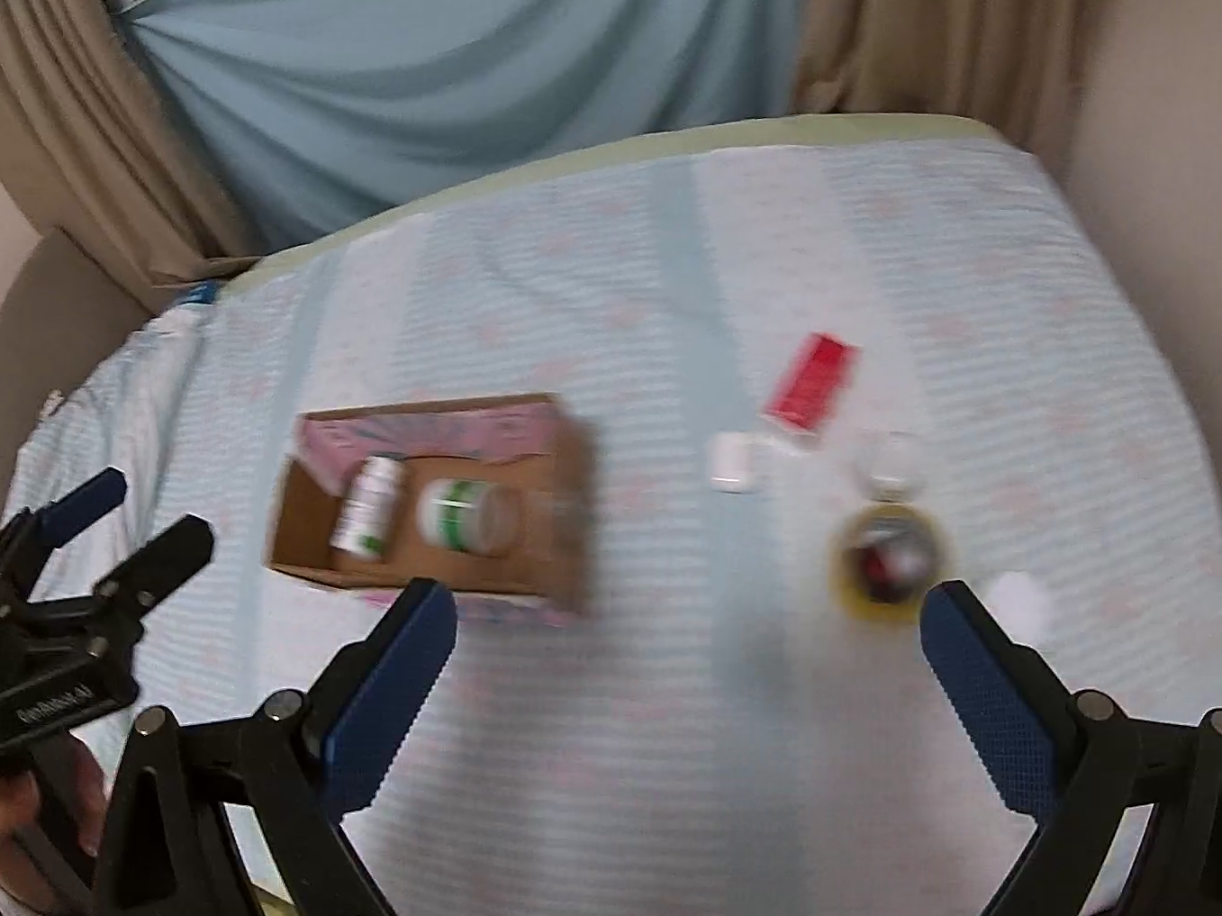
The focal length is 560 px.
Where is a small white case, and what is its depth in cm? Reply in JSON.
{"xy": [730, 464], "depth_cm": 48.9}
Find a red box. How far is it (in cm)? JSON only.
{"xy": [811, 378], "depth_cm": 48.8}
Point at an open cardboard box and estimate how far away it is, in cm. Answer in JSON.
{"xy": [553, 534], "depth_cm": 40.8}
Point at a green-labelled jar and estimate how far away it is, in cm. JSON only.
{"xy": [463, 518], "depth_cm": 44.8}
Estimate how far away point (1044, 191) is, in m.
0.613
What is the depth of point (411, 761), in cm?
40.1
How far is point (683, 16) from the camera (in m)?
0.763
